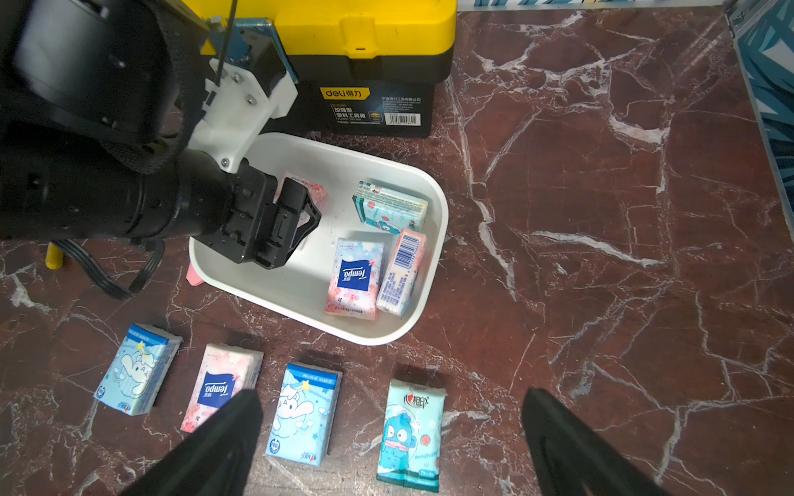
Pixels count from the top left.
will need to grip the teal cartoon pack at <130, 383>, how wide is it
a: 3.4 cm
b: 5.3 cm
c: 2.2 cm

b

